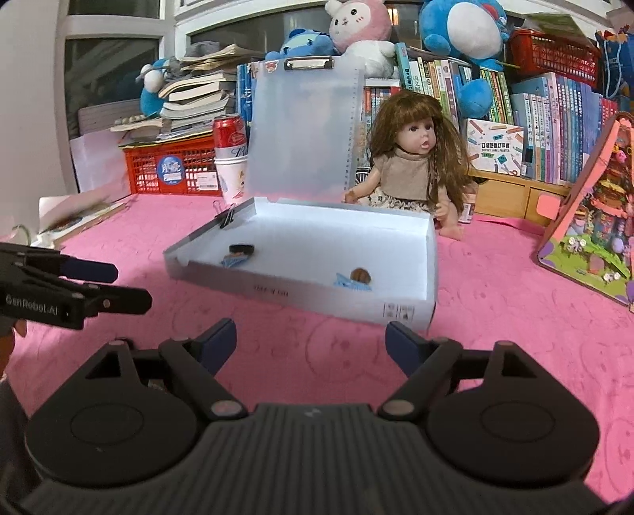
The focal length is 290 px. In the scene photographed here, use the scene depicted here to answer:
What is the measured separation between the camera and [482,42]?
0.409m

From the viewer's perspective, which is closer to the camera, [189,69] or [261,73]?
[261,73]

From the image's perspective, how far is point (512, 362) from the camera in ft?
0.233

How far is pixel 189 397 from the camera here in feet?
0.200

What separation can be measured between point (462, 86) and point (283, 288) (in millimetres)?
493

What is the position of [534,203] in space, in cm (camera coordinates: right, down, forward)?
(41.4, -9.3, 43.7)

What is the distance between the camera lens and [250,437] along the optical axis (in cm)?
4.7

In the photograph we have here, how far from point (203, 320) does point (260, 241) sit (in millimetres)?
165

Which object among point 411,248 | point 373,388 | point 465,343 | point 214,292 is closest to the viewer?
point 373,388

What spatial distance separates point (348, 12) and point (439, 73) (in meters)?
0.250

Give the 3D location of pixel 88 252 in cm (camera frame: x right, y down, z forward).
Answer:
(-38.5, 0.0, 39.6)

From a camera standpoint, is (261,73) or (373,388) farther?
(261,73)

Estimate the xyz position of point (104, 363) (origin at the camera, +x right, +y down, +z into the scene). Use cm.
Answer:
(-6.2, 3.3, 6.6)

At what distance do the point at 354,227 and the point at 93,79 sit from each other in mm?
821

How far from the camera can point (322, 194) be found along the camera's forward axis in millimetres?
521

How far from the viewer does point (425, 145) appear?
0.413 metres

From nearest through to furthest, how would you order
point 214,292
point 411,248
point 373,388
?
point 373,388, point 214,292, point 411,248

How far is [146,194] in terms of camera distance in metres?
0.725

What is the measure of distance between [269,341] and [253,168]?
40.7 cm

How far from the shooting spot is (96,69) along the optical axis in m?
0.538

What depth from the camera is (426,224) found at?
41.6 cm

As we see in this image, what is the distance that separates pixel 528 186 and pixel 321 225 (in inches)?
15.65

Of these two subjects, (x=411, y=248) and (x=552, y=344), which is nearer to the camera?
(x=552, y=344)
